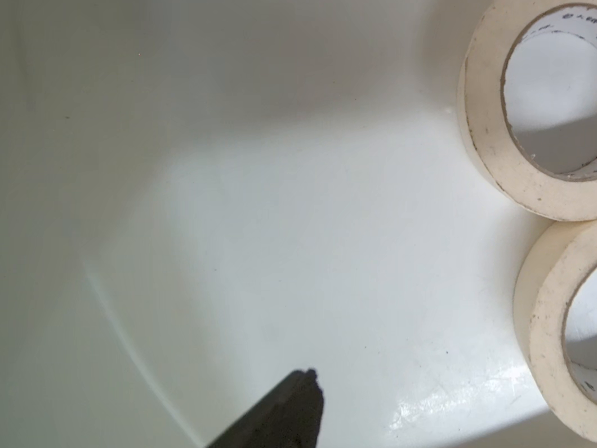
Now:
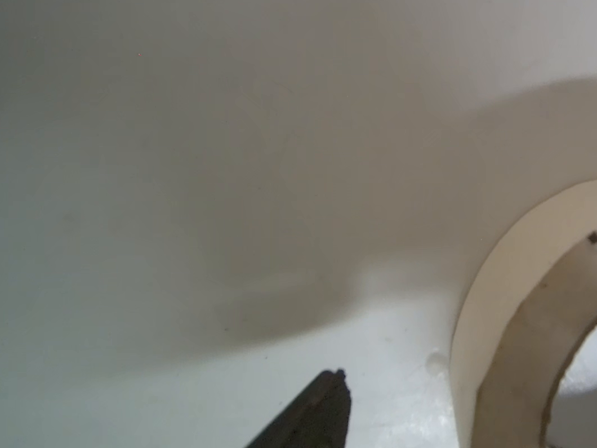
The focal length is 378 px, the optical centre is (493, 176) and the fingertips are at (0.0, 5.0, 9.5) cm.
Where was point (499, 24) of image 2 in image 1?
out of view
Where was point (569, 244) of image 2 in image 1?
out of view
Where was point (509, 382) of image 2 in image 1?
[481, 61]
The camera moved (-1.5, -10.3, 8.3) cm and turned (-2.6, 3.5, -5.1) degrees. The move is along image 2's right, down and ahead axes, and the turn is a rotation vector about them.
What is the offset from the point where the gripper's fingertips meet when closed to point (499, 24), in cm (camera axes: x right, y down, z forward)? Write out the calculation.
In image 1: out of view, so can't triangulate
Depth ≈ 10.9 cm
Right of the camera ≈ 0.2 cm
Down from the camera ≈ -4.1 cm
From the fingertips = (right, down, depth) − fingertips = (0.2, -4.1, 10.9) − (0.0, 5.0, 9.5) = (0.2, -9.1, 1.4) cm
Between the fingers? no
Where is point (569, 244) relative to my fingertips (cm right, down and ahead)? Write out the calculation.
In image 1: out of view, so can't triangulate
Depth ≈ 8.8 cm
Right of the camera = (x − centre x) × depth / focal length = (569 − 493) × 8.8 / 378 = 1.8 cm
Down from the camera = (y − centre y) × depth / focal length = (244 − 176) × 8.8 / 378 = 1.6 cm
From the fingertips = (right, down, depth) − fingertips = (1.8, 1.6, 8.8) − (0.0, 5.0, 9.5) = (1.8, -3.4, -0.7) cm
Between the fingers? no
